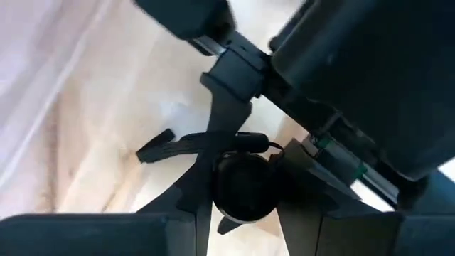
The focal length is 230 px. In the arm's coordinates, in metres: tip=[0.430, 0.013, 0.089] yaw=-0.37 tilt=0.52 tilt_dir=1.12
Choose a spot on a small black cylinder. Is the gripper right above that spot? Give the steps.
Small black cylinder: pixel (242, 186)
Where the gripper would land: (250, 167)
Offset right in the image: about -0.006 m
Offset up in the image: about -0.007 m
Image right, in the arm's axes = (cos(yaw), sin(yaw)) = (cos(-0.37), sin(-0.37)) = (0.932, -0.362)
Image up, in the arm's axes = (-sin(yaw), cos(yaw)) = (0.362, 0.932)
Move = offset right * image right + offset up * image up = -0.006 * (0.932, -0.362) + (-0.007) * (0.362, 0.932) = (-0.008, -0.004) m
Goal = tip + move = (0.430, 0.013) + (-0.008, -0.004) = (0.422, 0.009) m
Distance to move = sqrt((-0.008)^2 + (-0.004)^2) = 0.009 m
Lined up (within 0.02 m)? 0.009 < 0.02, so yes
